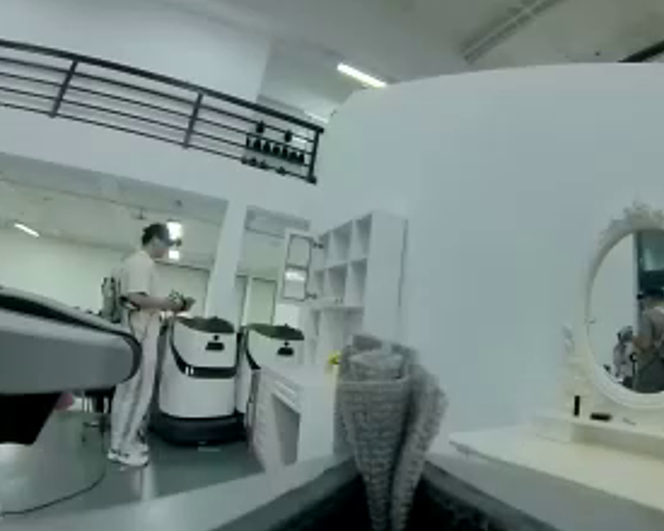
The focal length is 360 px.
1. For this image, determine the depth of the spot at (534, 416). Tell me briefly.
Somewhere near 1.12 m.
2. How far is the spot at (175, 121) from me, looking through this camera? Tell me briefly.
3.85 m from the camera.
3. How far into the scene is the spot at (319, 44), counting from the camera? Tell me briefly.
Close to 4.92 m.
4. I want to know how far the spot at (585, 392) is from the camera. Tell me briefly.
Roughly 1.05 m from the viewpoint.
